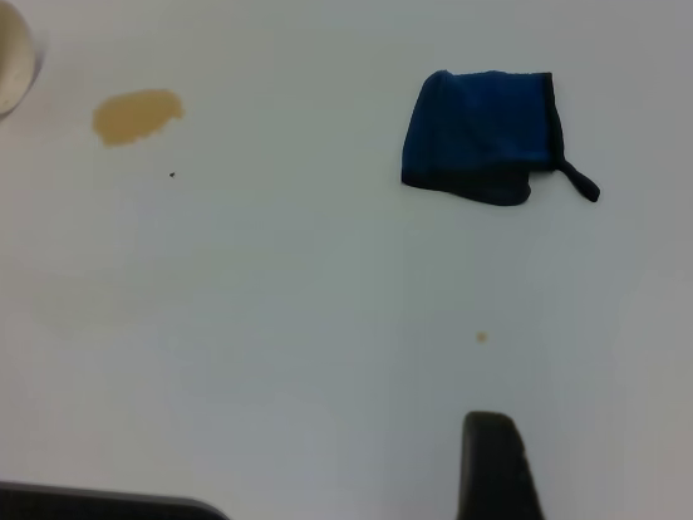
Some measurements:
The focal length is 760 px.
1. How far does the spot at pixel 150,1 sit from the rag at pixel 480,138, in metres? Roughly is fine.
Around 0.33 m
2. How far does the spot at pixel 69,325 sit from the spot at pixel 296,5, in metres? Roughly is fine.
Around 0.36 m
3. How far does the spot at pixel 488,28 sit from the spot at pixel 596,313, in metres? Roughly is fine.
Around 0.29 m
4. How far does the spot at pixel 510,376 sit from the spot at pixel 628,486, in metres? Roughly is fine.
Around 0.09 m
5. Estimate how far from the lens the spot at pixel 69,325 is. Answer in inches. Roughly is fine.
Around 20 in
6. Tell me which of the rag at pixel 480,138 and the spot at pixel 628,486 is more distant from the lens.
The rag at pixel 480,138
